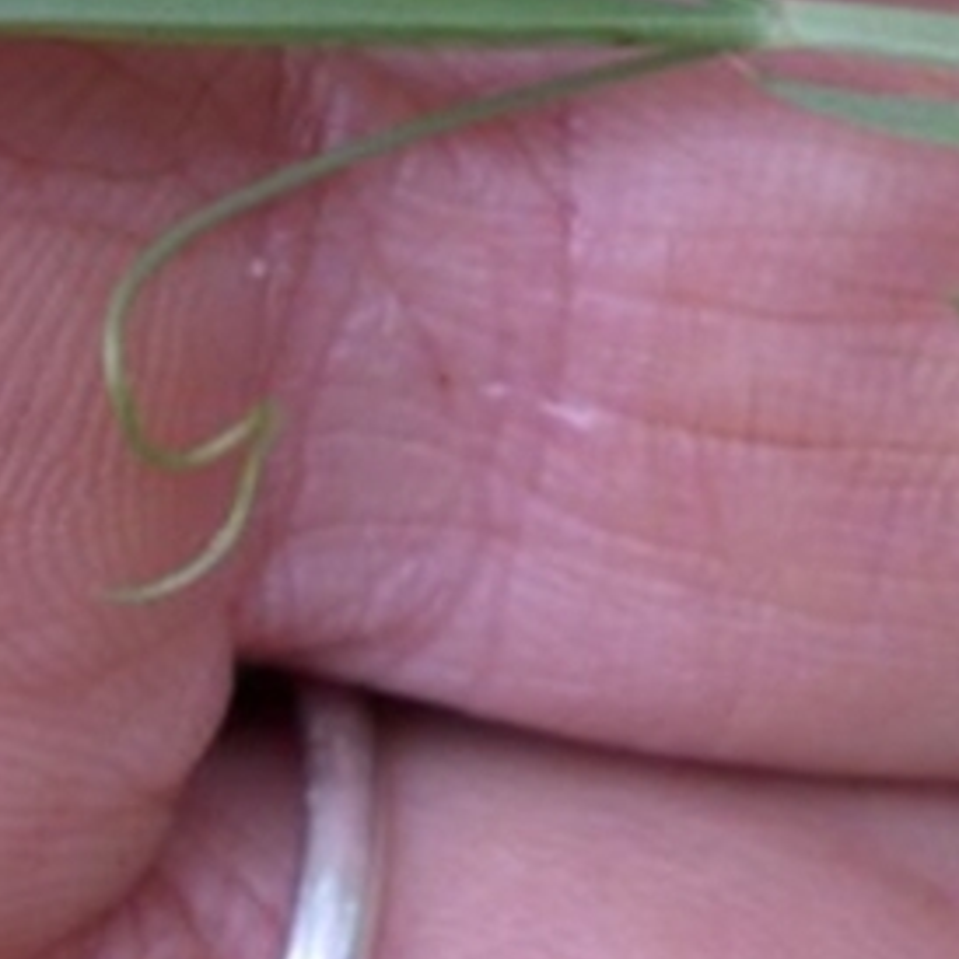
Operator: What depth does the camera see the curled tendril at? Roughly is fine.
Robot: About 0.16 meters.
Operator: What's the overall length of the curled tendril? Roughly is fine.
Robot: About 0.02 meters.
